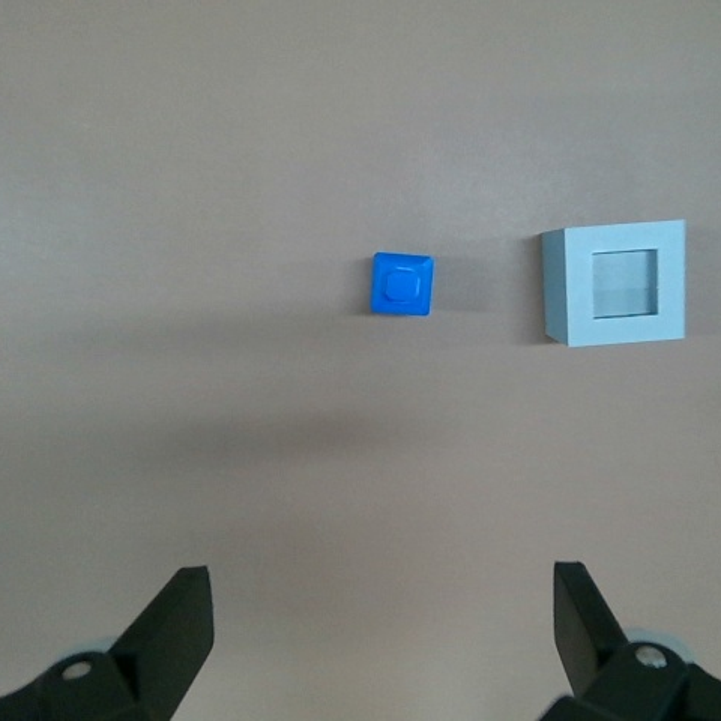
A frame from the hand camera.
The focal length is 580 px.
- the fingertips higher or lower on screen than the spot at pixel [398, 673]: higher
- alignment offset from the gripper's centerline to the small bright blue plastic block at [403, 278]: 1 cm left and 8 cm up
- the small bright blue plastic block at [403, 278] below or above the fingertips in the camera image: above
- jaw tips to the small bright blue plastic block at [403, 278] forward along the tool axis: 29 cm
